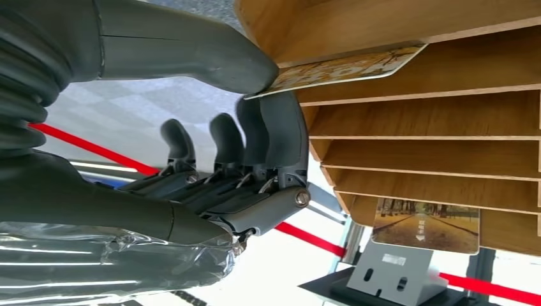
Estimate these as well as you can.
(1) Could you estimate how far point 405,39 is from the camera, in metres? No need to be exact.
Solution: Approximately 0.12 m.
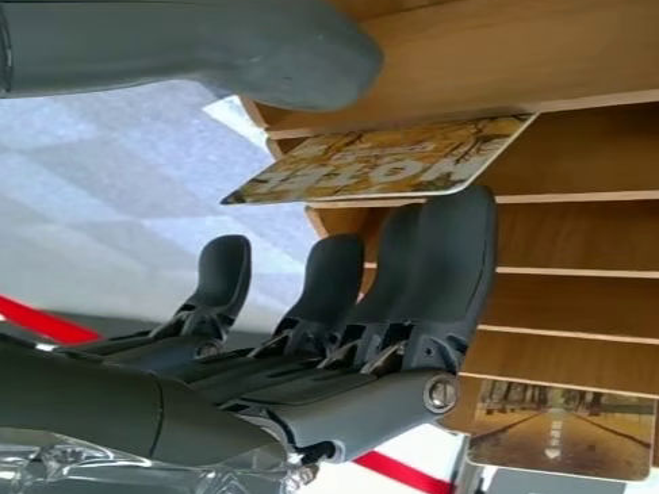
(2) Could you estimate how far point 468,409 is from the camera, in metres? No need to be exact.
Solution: Approximately 0.23 m.
